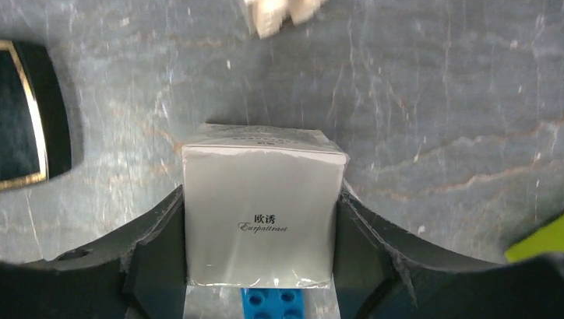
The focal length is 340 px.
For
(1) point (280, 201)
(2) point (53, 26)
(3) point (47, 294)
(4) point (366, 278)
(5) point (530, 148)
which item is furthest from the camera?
(5) point (530, 148)

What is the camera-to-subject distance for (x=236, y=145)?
0.113 m

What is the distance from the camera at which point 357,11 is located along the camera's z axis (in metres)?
0.154

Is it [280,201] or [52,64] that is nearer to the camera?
[280,201]

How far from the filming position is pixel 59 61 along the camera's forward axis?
14.9 cm

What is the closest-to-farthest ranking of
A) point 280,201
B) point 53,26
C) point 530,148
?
point 280,201 → point 53,26 → point 530,148

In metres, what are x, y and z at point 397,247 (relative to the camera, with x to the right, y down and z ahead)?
(0.027, 0.020, 0.079)

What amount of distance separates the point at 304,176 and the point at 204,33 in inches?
3.33

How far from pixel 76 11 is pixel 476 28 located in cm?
18.4

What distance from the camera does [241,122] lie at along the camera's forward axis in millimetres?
162

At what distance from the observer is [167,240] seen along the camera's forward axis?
0.095m

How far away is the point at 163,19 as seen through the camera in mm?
148

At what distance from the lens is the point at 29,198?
16.2 cm

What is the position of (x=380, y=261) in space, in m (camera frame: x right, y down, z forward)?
(0.022, 0.023, 0.078)

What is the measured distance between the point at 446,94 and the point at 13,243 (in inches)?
9.12

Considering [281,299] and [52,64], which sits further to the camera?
[281,299]

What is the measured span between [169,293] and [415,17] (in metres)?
0.154

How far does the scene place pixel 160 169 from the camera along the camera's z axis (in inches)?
6.46

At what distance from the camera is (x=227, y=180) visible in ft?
0.373

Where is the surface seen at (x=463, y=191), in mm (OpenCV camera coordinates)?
(94, 17, 179)

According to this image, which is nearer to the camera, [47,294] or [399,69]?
[47,294]

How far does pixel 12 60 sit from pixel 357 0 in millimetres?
150
